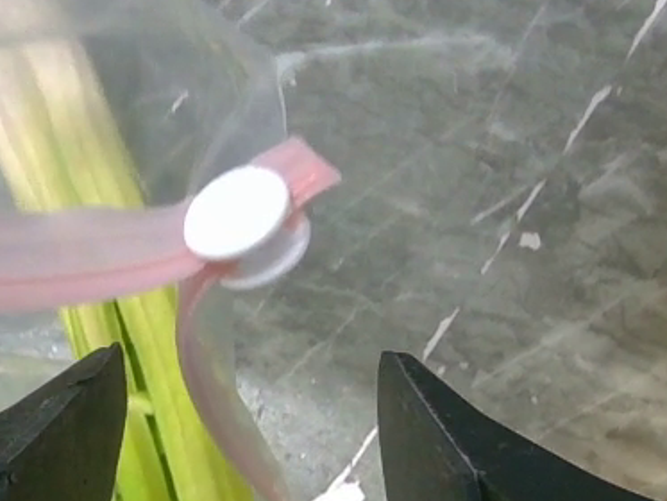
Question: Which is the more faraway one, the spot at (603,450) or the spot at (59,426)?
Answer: spot at (603,450)

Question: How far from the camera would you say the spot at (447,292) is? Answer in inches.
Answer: 12

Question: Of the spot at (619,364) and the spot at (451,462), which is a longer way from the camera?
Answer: spot at (619,364)

